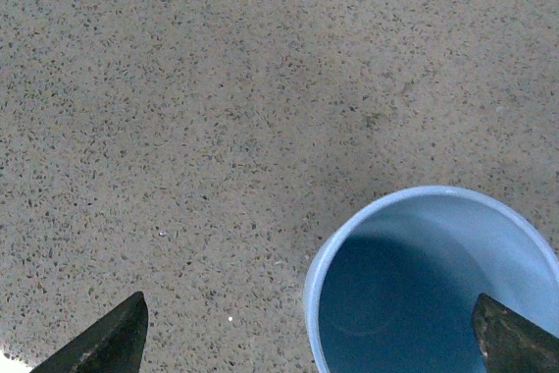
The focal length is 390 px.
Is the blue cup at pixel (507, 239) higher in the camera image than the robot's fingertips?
yes
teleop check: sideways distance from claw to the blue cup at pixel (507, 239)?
right by 6.6 cm
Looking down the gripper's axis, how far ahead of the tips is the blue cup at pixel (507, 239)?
2.7 cm
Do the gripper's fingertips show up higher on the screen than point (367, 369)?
yes
